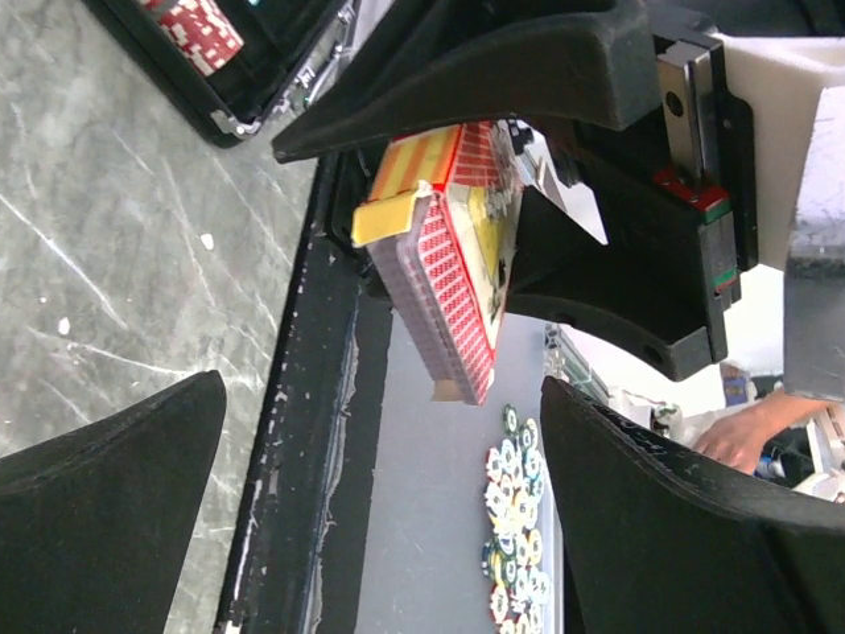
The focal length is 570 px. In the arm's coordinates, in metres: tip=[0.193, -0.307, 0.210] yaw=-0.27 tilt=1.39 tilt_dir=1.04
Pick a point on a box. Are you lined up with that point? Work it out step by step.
Box: pixel (437, 217)
Where the gripper would land, going straight down: (32, 447)
Error right in the image ≈ -0.019 m (measured parallel to the ground, though from here the point appears right of the landing spot)
Error up in the image ≈ 0.031 m
Image right, in the arm's axes = (cos(yaw), sin(yaw)) = (cos(-0.27), sin(-0.27)) = (0.964, -0.267)
Image up, in the arm's axes = (-sin(yaw), cos(yaw)) = (0.267, 0.964)
Move = error right * image right + error up * image up = -0.019 * (0.964, -0.267) + 0.031 * (0.267, 0.964) = (-0.010, 0.035) m
Goal = tip + move = (0.193, -0.307) + (-0.010, 0.035) = (0.183, -0.272) m
Length of the move = sqrt((-0.010)^2 + 0.035^2) = 0.036 m
Lined up (within 0.02 m)? 0.036 >= 0.02, so no
